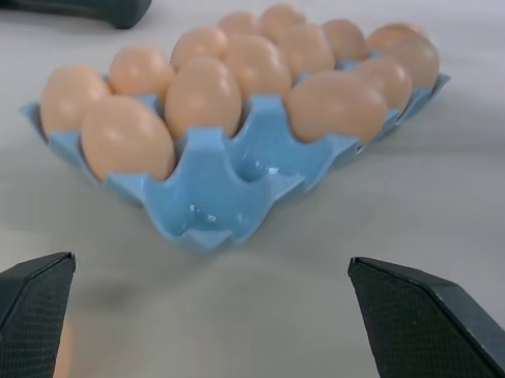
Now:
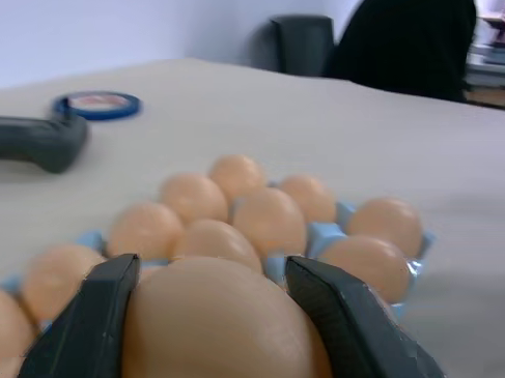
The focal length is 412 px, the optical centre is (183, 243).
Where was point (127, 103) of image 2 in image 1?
out of view
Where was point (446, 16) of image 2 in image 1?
out of view
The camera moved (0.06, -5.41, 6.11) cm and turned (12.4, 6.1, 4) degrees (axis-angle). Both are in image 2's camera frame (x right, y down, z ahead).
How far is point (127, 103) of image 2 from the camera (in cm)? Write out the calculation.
In image 1: out of view, so can't triangulate
Depth ≈ 56.3 cm
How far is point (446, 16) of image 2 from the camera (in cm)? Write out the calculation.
In image 1: out of view, so can't triangulate
Depth ≈ 83.4 cm
